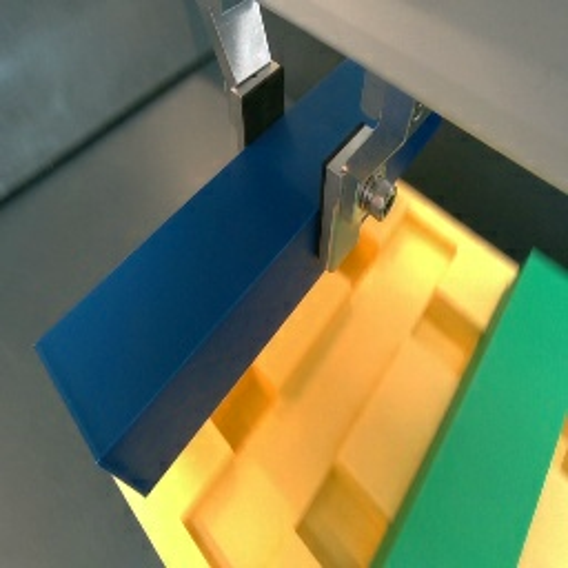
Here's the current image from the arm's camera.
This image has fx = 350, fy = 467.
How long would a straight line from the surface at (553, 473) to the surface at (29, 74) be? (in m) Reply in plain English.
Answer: It comes to 0.46 meters.
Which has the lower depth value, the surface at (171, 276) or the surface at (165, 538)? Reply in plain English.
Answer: Looks like the surface at (171, 276).
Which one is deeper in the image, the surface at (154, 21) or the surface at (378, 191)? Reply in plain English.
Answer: The surface at (154, 21).
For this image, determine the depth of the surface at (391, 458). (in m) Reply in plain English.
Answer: Roughly 0.17 meters.
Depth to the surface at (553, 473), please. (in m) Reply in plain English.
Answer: Roughly 0.17 meters.
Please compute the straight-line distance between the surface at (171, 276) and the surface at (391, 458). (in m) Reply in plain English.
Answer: Around 0.13 meters, point to point.
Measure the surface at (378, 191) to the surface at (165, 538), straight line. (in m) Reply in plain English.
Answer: The distance is about 0.15 meters.
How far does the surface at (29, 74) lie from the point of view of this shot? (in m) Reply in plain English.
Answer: Its depth is about 0.33 meters.
